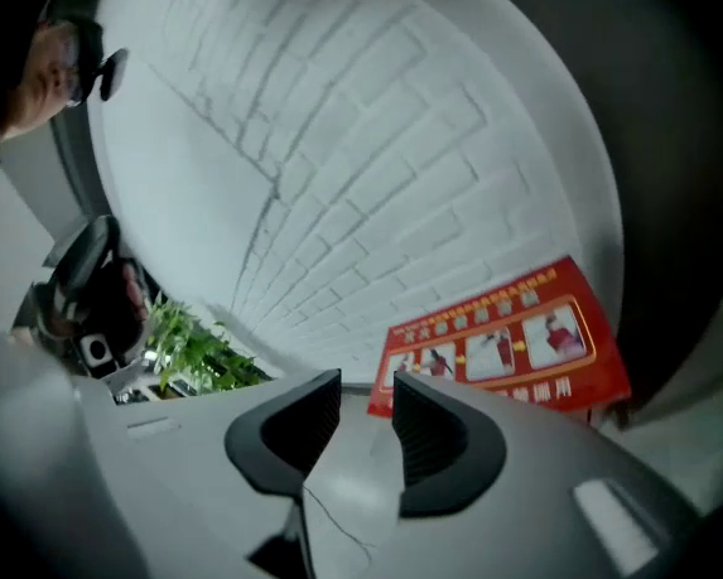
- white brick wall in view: Yes
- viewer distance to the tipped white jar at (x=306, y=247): No tipped white jar in view
